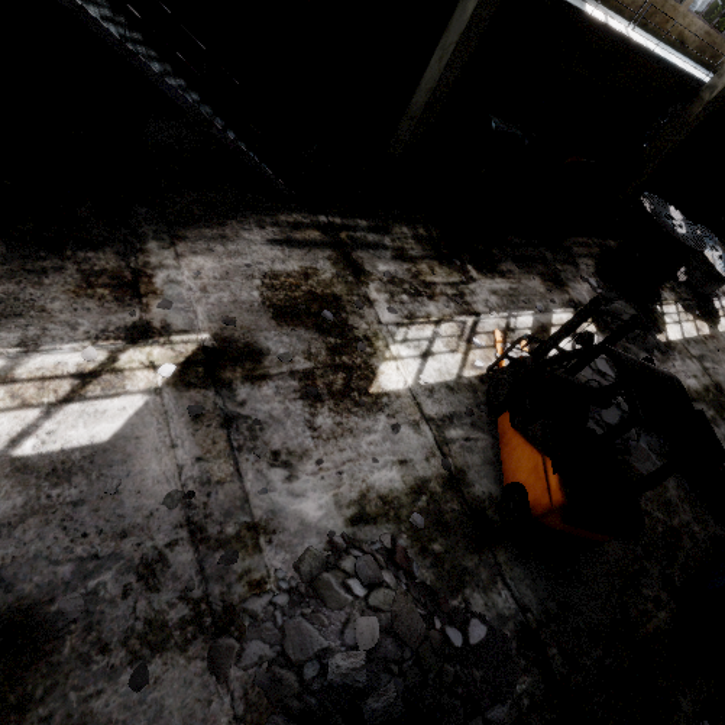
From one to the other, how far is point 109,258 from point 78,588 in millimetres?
3883

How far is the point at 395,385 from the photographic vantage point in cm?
676

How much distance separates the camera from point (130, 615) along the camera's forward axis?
4111 mm

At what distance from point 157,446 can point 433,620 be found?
3.40 meters

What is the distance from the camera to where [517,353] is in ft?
27.5

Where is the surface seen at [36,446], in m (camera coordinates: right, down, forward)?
(-3.04, 0.78, 4.57)

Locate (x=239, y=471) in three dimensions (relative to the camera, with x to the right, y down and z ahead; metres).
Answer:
(-1.32, 1.18, 5.17)

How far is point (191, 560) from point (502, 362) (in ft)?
18.6

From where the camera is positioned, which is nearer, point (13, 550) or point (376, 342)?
point (13, 550)

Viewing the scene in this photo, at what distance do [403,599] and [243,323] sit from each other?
153 inches

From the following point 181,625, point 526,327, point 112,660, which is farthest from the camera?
point 526,327

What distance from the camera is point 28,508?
427 cm

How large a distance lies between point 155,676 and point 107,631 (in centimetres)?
54

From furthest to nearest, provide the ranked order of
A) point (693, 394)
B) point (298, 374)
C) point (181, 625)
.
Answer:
point (693, 394)
point (298, 374)
point (181, 625)

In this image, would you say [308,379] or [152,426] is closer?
[152,426]

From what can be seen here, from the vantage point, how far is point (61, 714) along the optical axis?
11.9 feet

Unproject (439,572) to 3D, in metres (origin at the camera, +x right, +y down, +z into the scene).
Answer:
(0.91, 2.43, 5.38)

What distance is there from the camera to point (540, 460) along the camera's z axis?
18.6ft

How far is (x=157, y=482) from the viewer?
15.7ft

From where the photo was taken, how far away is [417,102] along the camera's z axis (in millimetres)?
9197

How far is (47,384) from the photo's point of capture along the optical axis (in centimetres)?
492

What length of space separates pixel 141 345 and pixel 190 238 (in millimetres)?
2034
